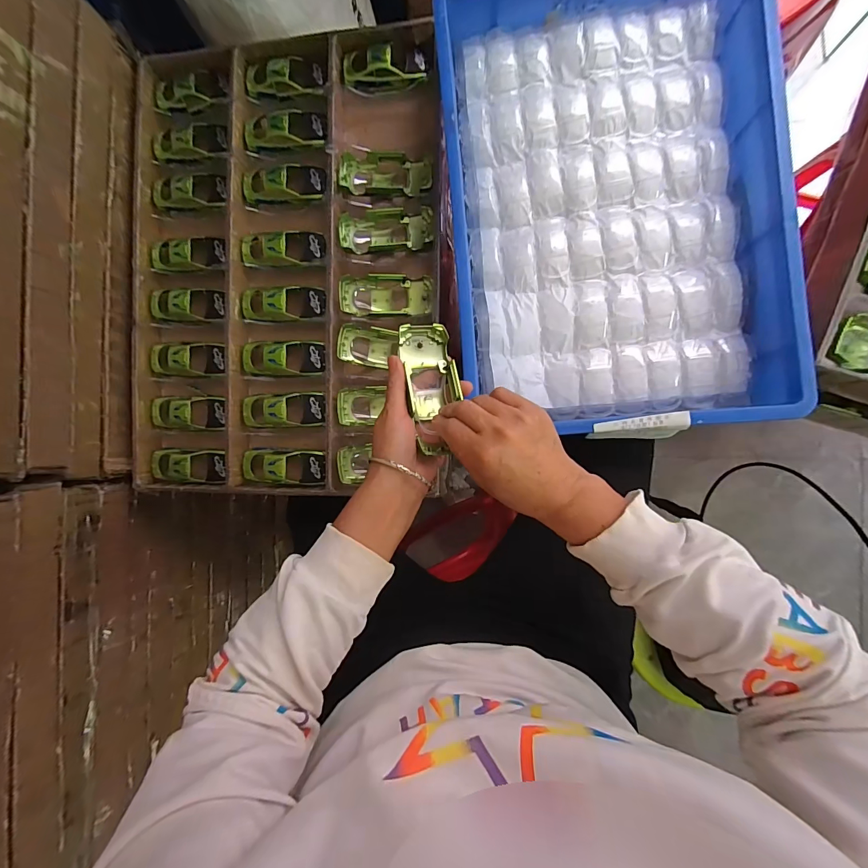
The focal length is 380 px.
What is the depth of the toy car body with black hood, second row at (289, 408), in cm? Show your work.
Edges: (242, 412), (326, 409)
Real size ~ 12.1 cm
Size in the image = sqrt((326 - 242)**2 + (412 - 409)**2) = 84 px
Depth = focal length * real size / size in the image = 380 * 12.1 / 84 = 54.7 cm
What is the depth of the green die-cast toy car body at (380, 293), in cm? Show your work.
Edges: (338, 295), (433, 295)
Real size ~ 13.5 cm
Size in the image = 433 - 338 = 95 px
Depth = focal length * real size / size in the image = 380 * 13.5 / 95 = 54.0 cm
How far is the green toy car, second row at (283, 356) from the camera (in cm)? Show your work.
Edges: (241, 359), (325, 358)
Real size ~ 12.1 cm
Size in the image = sqrt((325 - 241)**2 + (359 - 358)**2) = 84 px
Depth = focal length * real size / size in the image = 380 * 12.1 / 84 = 54.7 cm
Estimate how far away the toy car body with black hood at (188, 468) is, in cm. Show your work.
Edges: (150, 466), (227, 467)
Real size ~ 11.4 cm
Size in the image = sqrt((227 - 150)**2 + (467 - 466)**2) = 77 px
Depth = focal length * real size / size in the image = 380 * 11.4 / 77 = 56.3 cm
